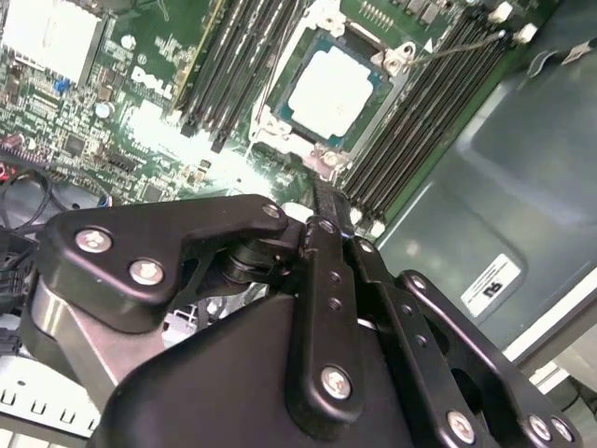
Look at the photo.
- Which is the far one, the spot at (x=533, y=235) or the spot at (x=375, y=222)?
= spot at (x=375, y=222)
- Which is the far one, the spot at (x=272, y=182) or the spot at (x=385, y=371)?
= spot at (x=272, y=182)
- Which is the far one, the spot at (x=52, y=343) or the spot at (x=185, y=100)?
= spot at (x=185, y=100)
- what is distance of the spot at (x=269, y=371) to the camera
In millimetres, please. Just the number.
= 67
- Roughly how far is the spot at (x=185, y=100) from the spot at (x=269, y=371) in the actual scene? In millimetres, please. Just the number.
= 205
